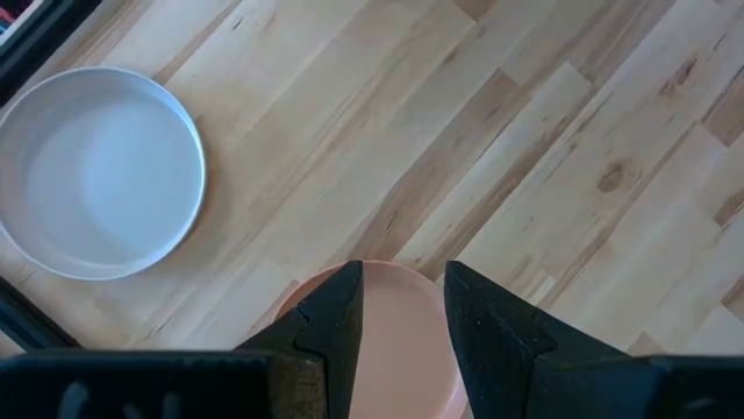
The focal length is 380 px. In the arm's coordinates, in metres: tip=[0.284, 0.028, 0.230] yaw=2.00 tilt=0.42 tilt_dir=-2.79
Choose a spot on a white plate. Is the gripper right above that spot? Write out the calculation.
White plate: at (99, 170)
Where the gripper would land: (378, 252)
Gap right in the picture ≈ -0.255 m
Gap up in the picture ≈ 0.076 m
Picture right, in the arm's axes = (cos(yaw), sin(yaw)) = (cos(2.00), sin(2.00)) = (-0.416, 0.909)
Picture up, in the arm's axes = (-sin(yaw), cos(yaw)) = (-0.909, -0.416)
Move = gap right * picture right + gap up * picture up = -0.255 * (-0.416, 0.909) + 0.076 * (-0.909, -0.416) = (0.037, -0.263) m
New position = tip + move = (0.284, 0.028) + (0.037, -0.263) = (0.321, -0.235) m
Distance to move = sqrt(0.037^2 + (-0.263)^2) = 0.266 m
Lined up (within 0.02 m)? 0.266 >= 0.02, so no
